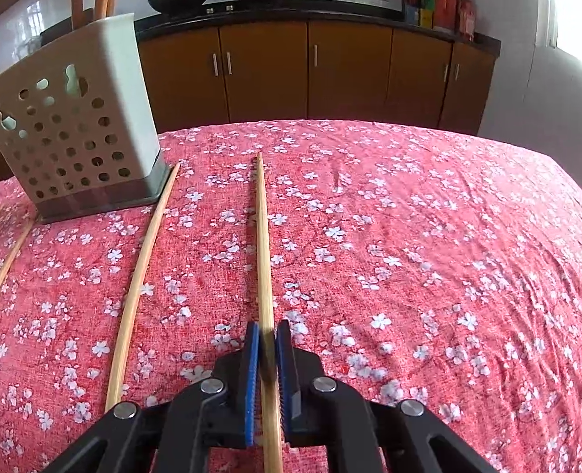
Depth of the spot at pixel (x=103, y=50) from the viewer?
10.9cm.
Distance of the spot at pixel (x=274, y=93) from the lens?
I'd say 120.3cm.
What's farther from the viewpoint: the spot at pixel (x=139, y=318) or the spot at pixel (x=411, y=73)?
The spot at pixel (x=411, y=73) is deeper.
How far away does the spot at pixel (x=209, y=116) sit from the point where this was shot?
Depth: 121.6cm.
